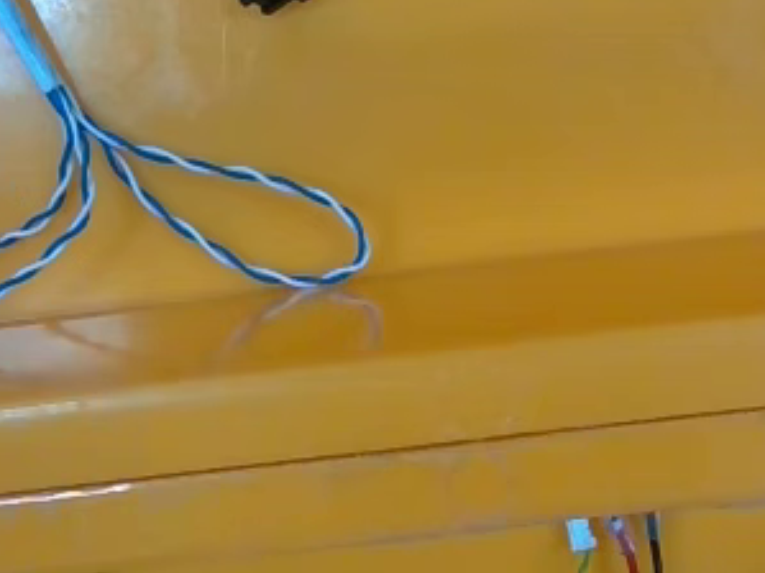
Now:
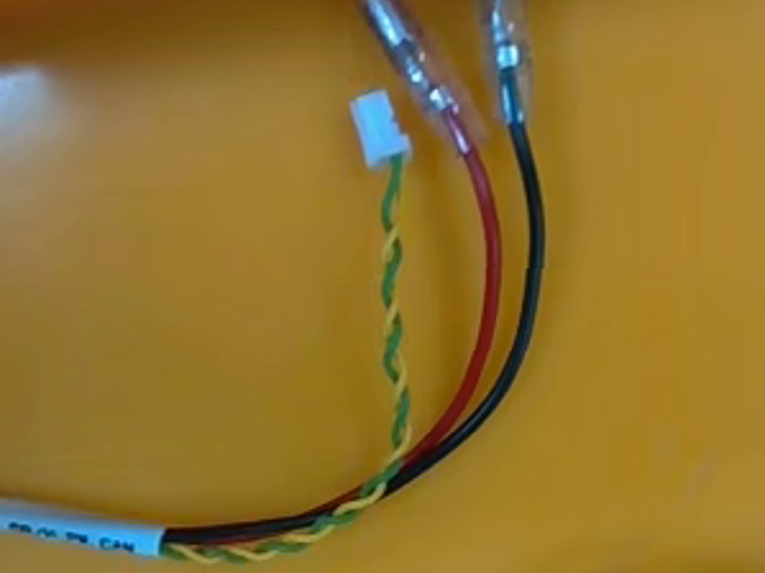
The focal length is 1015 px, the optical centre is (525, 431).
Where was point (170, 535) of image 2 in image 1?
out of view
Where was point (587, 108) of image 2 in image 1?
[689, 527]
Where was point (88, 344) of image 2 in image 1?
out of view
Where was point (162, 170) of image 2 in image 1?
[461, 541]
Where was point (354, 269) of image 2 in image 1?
out of view
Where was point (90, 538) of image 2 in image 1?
out of view
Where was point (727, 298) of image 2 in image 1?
out of view
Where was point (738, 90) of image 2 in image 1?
out of view
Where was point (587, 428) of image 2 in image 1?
out of view
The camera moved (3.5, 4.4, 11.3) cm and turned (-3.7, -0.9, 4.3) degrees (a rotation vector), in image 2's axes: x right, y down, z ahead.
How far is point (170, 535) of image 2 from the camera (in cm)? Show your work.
In image 1: out of view, so can't triangulate
Depth ~ 13.8 cm
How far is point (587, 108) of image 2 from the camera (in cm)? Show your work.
In image 1: (689, 527)
Lens distortion: small
Without the rotation = (689, 527) rotated by (3.7, 0.9, -4.3) degrees = (709, 448)
Parallax in y = 448 - 108 = 340 px
Pixels from centre = 448 - 431 = 17 px
Depth = (focal length * move down - pixels from centre * move ahead) / parallax = (1015 * 4.4 - 17 * 11.3) / 340 = (4466 - 192.1) / 340 = 4273.9 / 340 = 12.6 cm
